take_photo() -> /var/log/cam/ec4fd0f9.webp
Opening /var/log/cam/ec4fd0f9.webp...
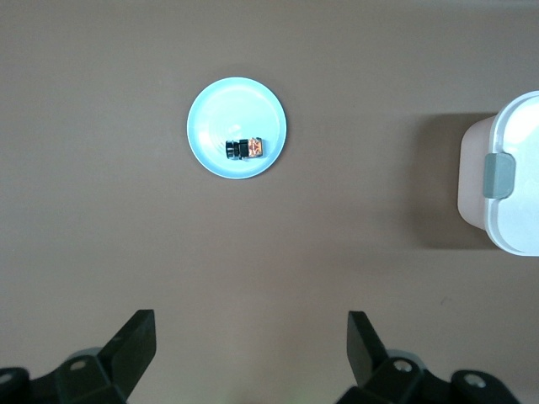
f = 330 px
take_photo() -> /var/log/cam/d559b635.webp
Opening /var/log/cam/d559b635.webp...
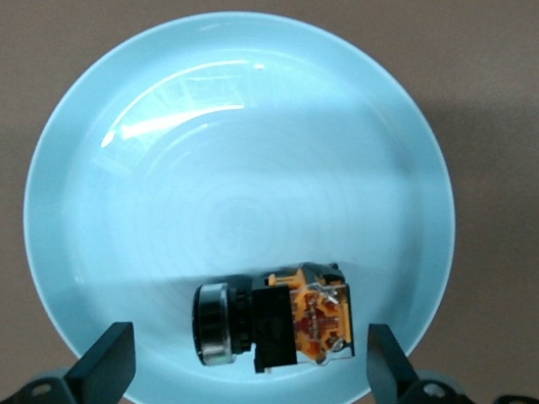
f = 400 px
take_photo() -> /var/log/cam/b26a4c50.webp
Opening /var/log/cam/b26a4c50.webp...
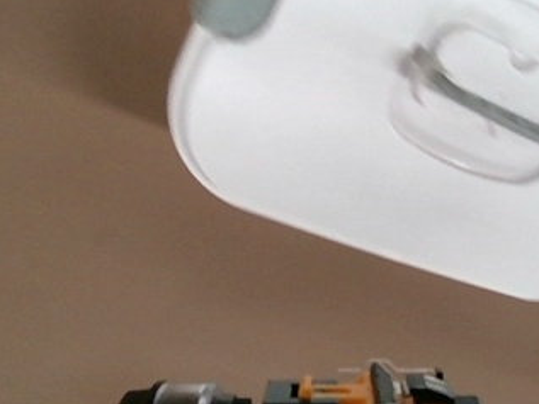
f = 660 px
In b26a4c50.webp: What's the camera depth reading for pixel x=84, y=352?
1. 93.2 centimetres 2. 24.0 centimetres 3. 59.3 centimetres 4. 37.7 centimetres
3.
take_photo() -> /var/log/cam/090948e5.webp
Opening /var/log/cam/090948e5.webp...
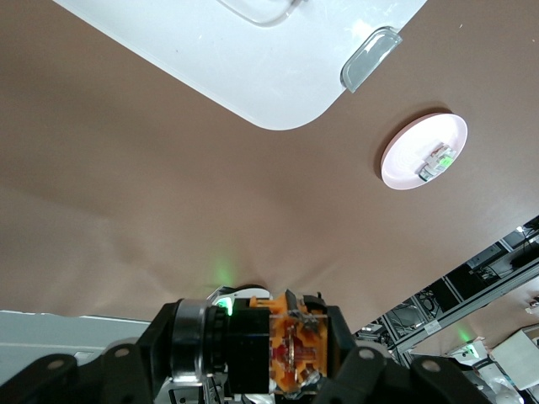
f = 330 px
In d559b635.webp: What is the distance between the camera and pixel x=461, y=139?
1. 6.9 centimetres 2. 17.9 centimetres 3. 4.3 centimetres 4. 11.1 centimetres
2.
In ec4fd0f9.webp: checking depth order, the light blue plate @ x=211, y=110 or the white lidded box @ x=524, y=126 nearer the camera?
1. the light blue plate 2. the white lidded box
2.
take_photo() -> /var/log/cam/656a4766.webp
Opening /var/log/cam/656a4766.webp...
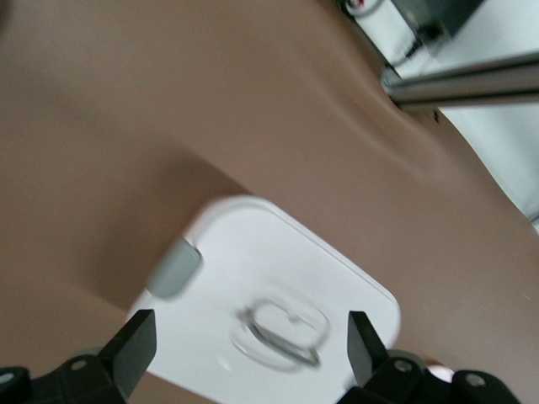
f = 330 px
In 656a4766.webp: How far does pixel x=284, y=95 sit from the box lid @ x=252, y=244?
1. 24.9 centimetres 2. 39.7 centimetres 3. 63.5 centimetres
1.
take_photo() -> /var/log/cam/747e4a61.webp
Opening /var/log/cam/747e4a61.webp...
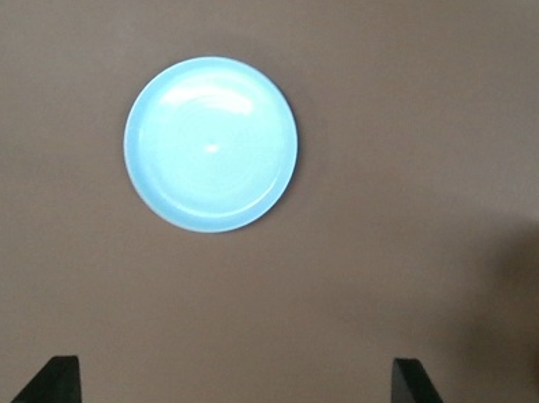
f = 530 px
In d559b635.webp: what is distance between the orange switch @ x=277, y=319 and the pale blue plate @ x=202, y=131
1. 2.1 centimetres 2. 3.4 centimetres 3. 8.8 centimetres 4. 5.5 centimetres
3.
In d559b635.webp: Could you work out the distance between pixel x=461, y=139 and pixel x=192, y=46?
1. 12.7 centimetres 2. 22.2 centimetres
1.
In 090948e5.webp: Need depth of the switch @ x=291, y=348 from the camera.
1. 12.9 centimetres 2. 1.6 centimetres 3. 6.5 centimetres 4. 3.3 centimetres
1.
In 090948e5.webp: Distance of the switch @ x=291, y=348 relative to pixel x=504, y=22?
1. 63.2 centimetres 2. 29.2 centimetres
1.
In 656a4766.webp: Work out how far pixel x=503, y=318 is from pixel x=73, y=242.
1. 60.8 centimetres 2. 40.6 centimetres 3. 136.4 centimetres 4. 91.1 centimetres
4.
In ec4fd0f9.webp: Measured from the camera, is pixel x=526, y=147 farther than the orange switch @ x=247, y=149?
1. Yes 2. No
2.
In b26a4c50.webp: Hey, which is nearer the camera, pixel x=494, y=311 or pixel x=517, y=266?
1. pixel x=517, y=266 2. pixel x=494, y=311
1.
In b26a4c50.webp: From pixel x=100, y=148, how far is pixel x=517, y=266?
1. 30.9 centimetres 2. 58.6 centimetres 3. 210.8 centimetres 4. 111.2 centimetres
1.
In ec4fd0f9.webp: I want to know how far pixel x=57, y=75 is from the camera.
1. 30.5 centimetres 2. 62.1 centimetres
2.
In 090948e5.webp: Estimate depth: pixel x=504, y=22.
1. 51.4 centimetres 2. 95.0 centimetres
1.
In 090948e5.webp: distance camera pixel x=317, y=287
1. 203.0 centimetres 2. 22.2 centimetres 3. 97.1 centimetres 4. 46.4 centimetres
3.
